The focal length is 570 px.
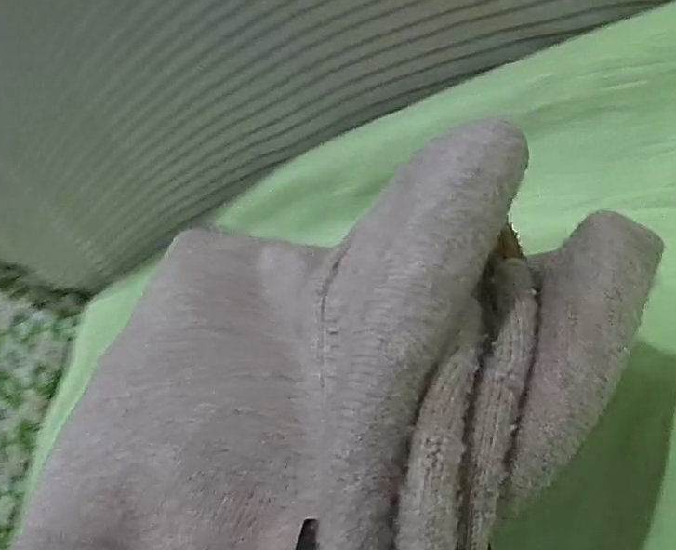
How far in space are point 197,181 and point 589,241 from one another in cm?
35.7

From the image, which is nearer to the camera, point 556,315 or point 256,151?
point 556,315

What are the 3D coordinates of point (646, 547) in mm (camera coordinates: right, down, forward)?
(97, 82, 146)

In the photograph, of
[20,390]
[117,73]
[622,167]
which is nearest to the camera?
[622,167]

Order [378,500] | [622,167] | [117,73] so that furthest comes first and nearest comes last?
[117,73]
[622,167]
[378,500]

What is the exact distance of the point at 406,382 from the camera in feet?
0.36

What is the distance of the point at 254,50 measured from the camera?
1.151 ft

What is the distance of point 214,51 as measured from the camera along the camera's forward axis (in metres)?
0.35

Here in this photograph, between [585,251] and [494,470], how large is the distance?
68 mm

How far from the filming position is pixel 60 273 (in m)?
0.59

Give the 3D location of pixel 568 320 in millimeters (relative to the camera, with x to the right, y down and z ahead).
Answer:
(53, 9, 125)

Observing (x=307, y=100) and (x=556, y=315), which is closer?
(x=556, y=315)

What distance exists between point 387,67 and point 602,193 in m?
0.18

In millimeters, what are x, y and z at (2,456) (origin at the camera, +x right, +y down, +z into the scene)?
(-413, 195, 583)

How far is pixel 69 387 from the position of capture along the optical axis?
0.57 meters

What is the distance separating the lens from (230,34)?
34.3cm

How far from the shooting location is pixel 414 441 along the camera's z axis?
4.02 inches

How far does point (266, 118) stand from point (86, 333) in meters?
0.33

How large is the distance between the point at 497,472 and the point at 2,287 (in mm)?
697

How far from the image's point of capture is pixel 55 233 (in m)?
0.53

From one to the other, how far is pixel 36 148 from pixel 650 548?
49.4cm

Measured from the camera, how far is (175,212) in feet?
1.56

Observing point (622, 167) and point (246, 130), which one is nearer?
point (622, 167)
